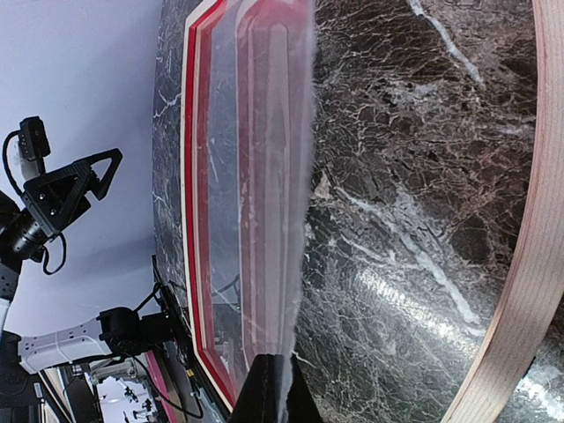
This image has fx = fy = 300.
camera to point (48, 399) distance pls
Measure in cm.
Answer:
69.9 centimetres.
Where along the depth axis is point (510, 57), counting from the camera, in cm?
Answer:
7.0 centimetres.
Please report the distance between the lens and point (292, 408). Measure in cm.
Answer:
6.0 centimetres.
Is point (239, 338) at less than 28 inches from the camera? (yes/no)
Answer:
Yes.
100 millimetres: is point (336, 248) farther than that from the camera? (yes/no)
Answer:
Yes.
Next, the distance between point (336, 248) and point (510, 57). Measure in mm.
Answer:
122 millimetres.
